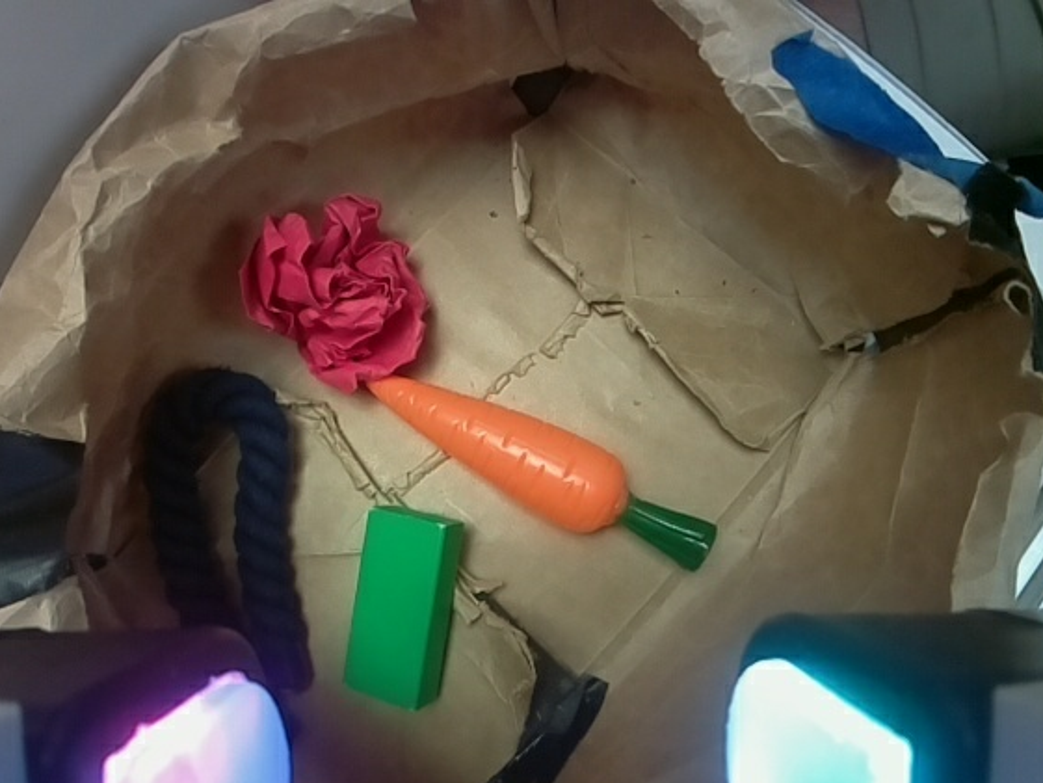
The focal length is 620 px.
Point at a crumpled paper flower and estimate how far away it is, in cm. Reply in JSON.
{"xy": [339, 292], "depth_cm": 18.8}
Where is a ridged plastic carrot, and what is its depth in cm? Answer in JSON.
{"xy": [508, 454], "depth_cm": 20.0}
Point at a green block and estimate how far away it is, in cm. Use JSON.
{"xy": [402, 607], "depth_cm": 19.6}
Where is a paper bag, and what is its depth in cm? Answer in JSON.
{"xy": [664, 242], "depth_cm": 23.3}
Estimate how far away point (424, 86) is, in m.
0.19
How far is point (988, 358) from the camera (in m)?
0.13
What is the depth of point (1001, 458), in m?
0.11
